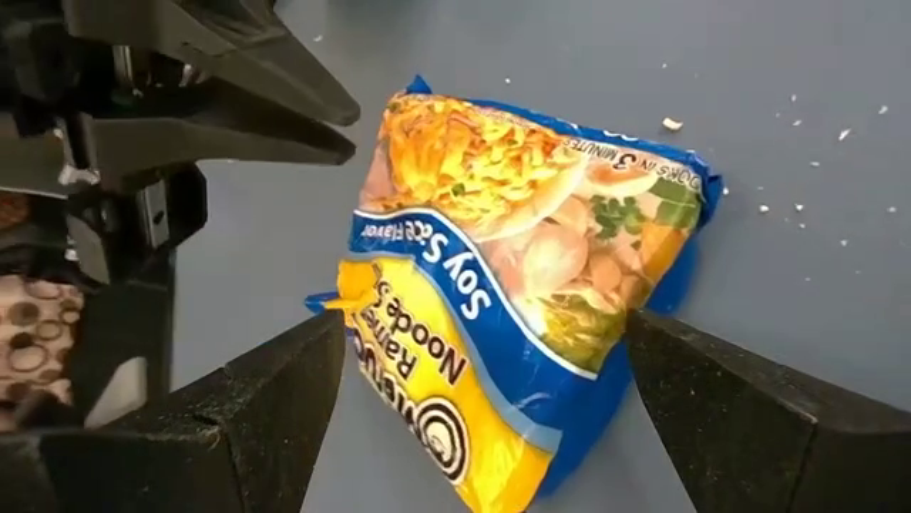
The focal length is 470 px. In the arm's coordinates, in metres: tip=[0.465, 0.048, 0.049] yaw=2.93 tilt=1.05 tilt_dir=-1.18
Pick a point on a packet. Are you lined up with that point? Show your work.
Packet: at (513, 285)
Spot straight below the gripper: (524, 343)
Gap right in the picture ≈ -0.001 m
Gap up in the picture ≈ 0.015 m
Picture right, in the arm's axes = (cos(yaw), sin(yaw)) = (cos(2.93), sin(2.93)) = (-0.978, 0.210)
Picture up, in the arm's axes = (-sin(yaw), cos(yaw)) = (-0.210, -0.978)
Move = gap right × picture right + gap up × picture up = -0.001 × (-0.978, 0.210) + 0.015 × (-0.210, -0.978) = (-0.002, -0.015) m
Goal = tip + move = (0.465, 0.048) + (-0.002, -0.015) = (0.463, 0.033) m
Distance to move = √((-0.002)² + (-0.015)²) = 0.015 m
Lined up (within 0.02 m)? 0.015 < 0.02, so yes
